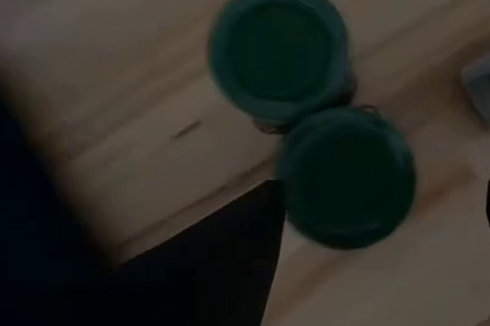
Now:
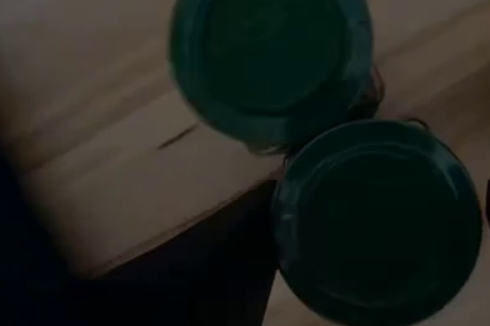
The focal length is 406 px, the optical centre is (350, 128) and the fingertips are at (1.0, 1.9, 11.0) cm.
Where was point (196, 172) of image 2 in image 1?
[207, 157]
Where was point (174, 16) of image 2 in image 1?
[211, 36]
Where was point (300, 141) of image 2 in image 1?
[297, 121]
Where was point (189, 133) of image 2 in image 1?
[198, 125]
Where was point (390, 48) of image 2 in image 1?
[367, 47]
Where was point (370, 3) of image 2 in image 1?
[347, 16]
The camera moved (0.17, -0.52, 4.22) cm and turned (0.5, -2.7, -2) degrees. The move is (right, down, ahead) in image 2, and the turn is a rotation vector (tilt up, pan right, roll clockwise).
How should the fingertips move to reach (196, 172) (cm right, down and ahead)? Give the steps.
Same point in image 1: (207, 157)
Lens distortion: small
With the camera's turn undone = (207, 157) rotated by (-0.5, 2.7, 2) degrees = (227, 155)
Parallax in x = 227 - 196 = 31 px
Pixels from centre = 227 - 350 = -123 px
Depth = (focal length * move right - pixels from centre * move ahead) / parallax = (406 * 0.17 - (-123) * 4.22) / 31 = (69.02 - (-519.06)) / 31 = 588.08 / 31 = 19.0 cm
Right of the camera = (x - centre x) * depth / focal length = (196 - 350) * 19.0 / 406 = -7.2 cm
Down from the camera = (y - centre y) * depth / focal length = (172 - 128) * 19.0 / 406 = 2.1 cm
Offset = (right, down, depth) - fingertips = (-7.2, 2.1, 19.0) - (1.0, 1.9, 11.0) = (-8.2, 0.2, 8.0) cm
Between the fingers? no
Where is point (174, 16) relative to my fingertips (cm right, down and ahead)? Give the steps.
Same point in image 1: (211, 36)
Lens distortion: small
With the camera's turn undone = (211, 36) rotated by (-0.5, 2.7, 2) degrees = (235, 37)
Parallax in x = 235 - 174 = 61 px
Pixels from centre = 235 - 350 = -115 px
Depth = (focal length * move right - pixels from centre * move ahead) / parallax = (406 * 0.17 - (-115) * 4.22) / 61 = (69.02 - (-485.3)) / 61 = 554.32 / 61 = 9.1 cm
Right of the camera = (x - centre x) * depth / focal length = (174 - 350) * 9.1 / 406 = -3.9 cm
Down from the camera = (y - centre y) * depth / focal length = (16 - 128) * 9.1 / 406 = -2.5 cm
Offset = (right, down, depth) - fingertips = (-3.9, -2.5, 9.1) - (1.0, 1.9, 11.0) = (-4.9, -4.4, -1.9) cm
Between the fingers? no
